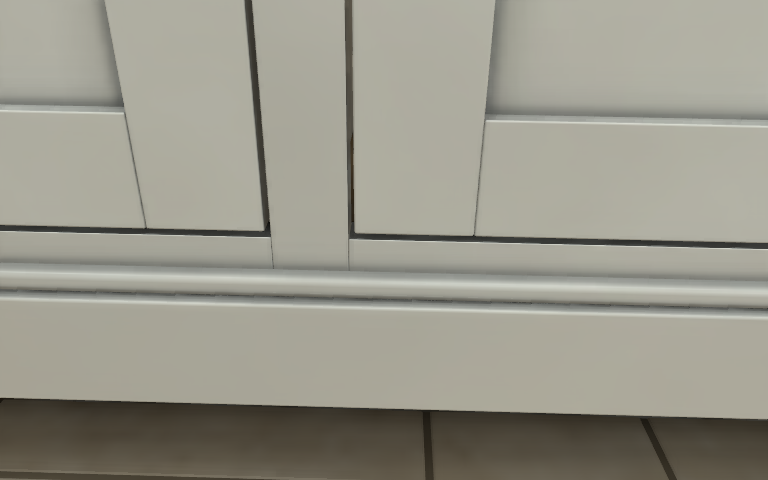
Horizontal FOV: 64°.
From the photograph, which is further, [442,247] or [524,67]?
[442,247]

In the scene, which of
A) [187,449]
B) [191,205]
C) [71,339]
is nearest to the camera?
[191,205]

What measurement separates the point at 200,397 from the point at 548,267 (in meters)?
0.196

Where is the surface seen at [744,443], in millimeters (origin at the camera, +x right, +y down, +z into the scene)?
(261, 147, 442)

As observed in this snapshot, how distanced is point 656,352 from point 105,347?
28.1 centimetres

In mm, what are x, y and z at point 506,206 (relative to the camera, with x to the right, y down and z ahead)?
(58, -16, 287)

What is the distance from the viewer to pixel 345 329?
12.03 inches

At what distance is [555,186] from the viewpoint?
0.282 meters

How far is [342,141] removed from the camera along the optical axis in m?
0.275

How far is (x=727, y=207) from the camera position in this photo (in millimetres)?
285

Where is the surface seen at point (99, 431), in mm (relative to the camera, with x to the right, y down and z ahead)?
(-207, 139, 444)

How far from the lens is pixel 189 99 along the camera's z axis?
0.878 feet

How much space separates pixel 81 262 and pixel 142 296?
0.036 m

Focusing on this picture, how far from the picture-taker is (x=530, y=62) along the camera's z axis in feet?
0.870

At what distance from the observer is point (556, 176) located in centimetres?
28.0

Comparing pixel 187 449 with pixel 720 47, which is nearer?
pixel 720 47

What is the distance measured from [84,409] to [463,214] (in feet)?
1.138

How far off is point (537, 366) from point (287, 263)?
0.138 metres

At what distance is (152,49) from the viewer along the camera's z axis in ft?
0.846

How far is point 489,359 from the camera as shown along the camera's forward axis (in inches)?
12.28

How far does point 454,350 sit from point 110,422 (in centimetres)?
28.9

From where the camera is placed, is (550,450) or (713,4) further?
(550,450)

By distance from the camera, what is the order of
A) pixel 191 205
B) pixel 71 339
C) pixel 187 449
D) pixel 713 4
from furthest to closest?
pixel 187 449, pixel 71 339, pixel 191 205, pixel 713 4
